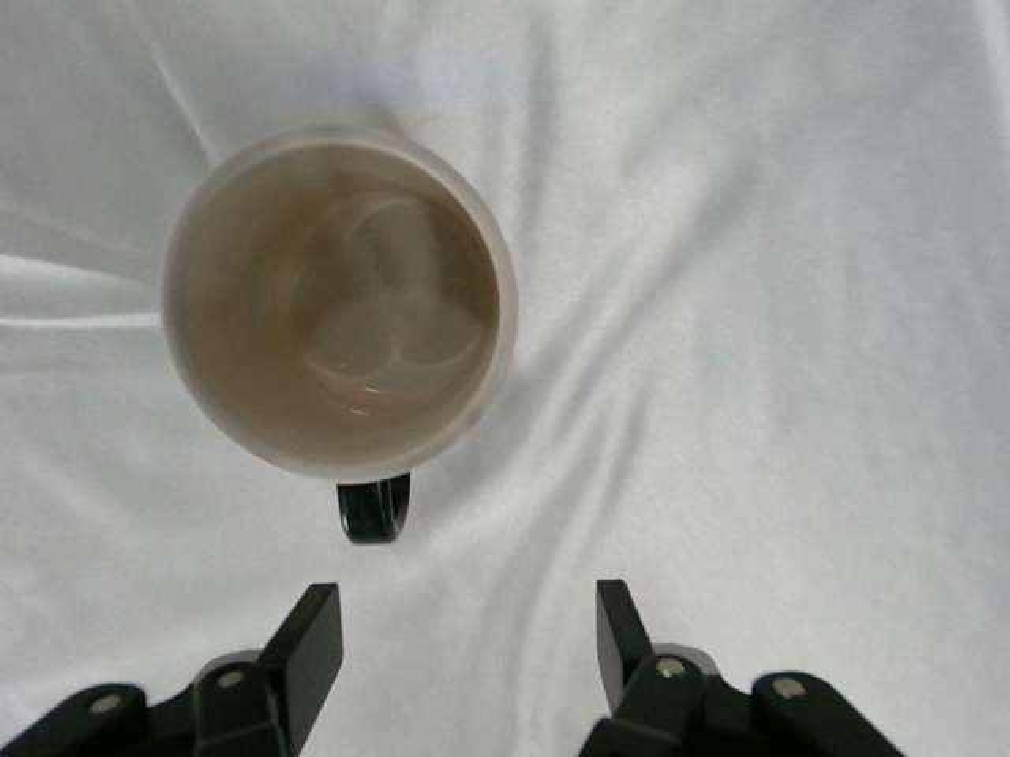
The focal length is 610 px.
width (the cup): 5.0 inches
sensor-to-cloth distance: 9.5 inches
sensor-to-cup distance: 9.0 inches
